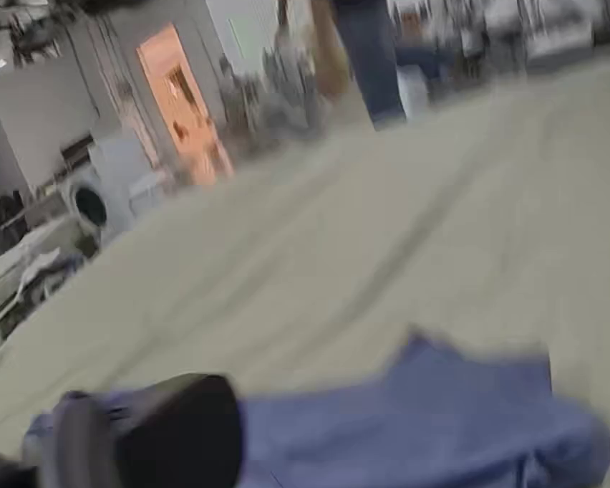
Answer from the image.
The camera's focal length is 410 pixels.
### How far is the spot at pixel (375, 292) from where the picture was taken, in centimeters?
55.2cm

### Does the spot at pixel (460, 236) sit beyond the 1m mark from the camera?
No

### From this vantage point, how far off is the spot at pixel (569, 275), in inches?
15.2in

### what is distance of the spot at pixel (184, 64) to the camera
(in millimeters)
7540mm

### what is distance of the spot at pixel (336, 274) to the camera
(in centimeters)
64.8cm

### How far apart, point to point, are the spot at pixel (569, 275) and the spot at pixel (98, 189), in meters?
3.122m

